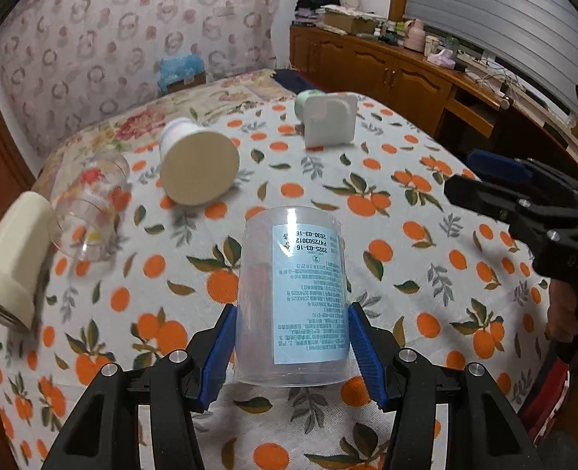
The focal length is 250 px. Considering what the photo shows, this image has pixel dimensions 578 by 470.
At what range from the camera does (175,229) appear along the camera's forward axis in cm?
20.0

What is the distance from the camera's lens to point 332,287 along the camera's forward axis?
0.344ft

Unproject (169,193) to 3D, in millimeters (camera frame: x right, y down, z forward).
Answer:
(-101, -36, 189)

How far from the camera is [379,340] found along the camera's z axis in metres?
0.085

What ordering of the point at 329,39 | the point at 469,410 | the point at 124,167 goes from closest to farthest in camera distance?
1. the point at 469,410
2. the point at 124,167
3. the point at 329,39

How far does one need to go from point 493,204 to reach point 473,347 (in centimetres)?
11.8

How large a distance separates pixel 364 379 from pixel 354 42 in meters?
1.785

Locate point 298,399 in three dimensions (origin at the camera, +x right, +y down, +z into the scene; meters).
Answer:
(0.006, 0.099, 0.125)

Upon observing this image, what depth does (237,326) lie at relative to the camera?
0.106 metres

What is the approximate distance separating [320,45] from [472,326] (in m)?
2.036

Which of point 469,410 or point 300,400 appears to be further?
point 300,400

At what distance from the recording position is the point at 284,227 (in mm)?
112

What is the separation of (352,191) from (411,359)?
18.2cm

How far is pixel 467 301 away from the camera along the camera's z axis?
0.523ft

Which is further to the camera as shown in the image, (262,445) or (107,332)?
(107,332)

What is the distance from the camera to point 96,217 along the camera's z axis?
157 millimetres

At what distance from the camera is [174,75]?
1.428 m

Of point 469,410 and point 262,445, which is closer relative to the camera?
point 469,410

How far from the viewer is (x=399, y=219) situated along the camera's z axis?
0.686 feet

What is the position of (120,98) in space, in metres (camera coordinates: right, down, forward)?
(-1.317, -1.087, 1.366)

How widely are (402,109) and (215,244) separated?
4.710 ft

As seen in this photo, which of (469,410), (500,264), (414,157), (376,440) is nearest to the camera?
(469,410)

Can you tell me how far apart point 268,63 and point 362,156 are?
2.075 meters
